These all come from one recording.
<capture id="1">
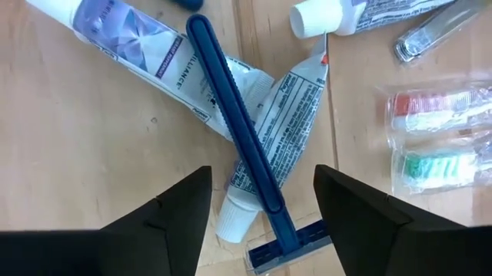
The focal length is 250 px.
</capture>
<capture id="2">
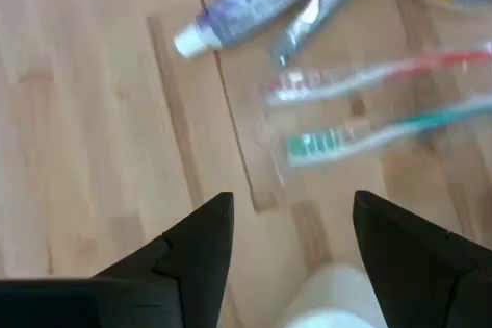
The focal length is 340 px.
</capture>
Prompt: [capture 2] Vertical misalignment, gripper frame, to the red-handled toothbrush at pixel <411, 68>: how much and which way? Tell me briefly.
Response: Approximately 3.2 centimeters up.

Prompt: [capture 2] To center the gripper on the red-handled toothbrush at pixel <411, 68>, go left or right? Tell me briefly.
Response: Right, I think.

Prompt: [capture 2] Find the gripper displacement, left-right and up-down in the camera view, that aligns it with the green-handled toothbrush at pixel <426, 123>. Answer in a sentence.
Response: Move the gripper 8.4 centimeters right and 0.2 centimeters up.

